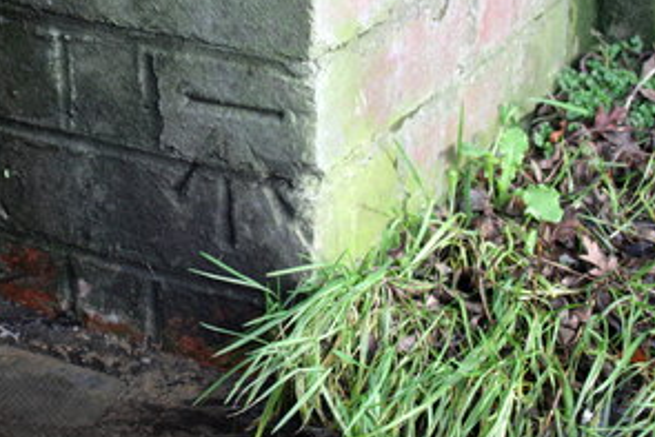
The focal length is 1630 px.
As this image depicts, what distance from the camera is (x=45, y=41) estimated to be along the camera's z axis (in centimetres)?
290

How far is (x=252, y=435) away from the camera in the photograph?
9.45 feet

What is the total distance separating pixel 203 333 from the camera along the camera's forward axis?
3.04 m

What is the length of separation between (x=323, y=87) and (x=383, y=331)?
1.49 ft

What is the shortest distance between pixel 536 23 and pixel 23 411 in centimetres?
137

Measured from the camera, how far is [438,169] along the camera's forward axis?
3.24 m

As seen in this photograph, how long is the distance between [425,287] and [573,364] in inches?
11.4

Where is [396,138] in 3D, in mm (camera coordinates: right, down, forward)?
(127, -148, 3030)

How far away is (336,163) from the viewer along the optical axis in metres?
2.82

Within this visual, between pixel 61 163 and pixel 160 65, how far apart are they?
0.32 meters

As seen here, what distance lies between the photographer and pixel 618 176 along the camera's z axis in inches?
134

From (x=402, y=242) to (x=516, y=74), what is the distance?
1.85 ft

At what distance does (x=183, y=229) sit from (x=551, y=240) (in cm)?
72

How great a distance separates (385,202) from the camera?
3048mm

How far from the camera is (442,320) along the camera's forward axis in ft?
9.58

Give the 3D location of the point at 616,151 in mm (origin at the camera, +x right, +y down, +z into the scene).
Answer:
(594, -139, 3416)

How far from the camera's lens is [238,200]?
9.41ft

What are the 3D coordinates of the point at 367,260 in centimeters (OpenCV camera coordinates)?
(7, 8, 297)
